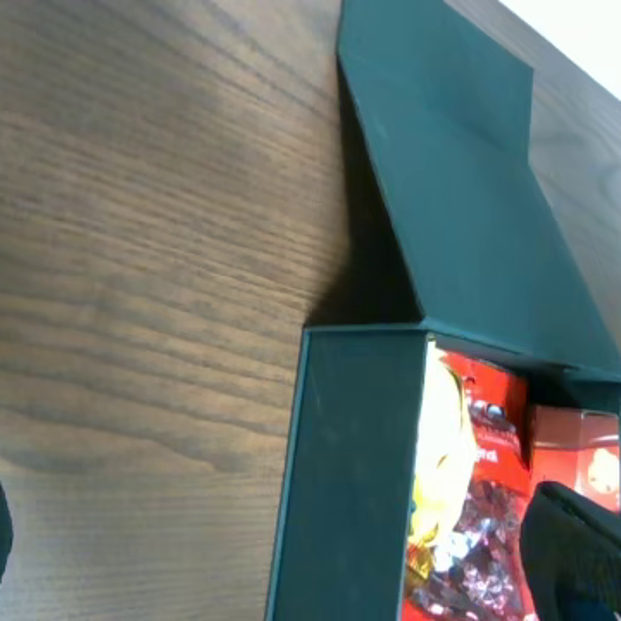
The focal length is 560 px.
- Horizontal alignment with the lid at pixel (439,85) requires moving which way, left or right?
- right
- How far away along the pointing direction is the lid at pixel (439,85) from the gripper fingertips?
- 33.4 cm
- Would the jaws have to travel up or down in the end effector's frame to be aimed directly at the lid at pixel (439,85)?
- up
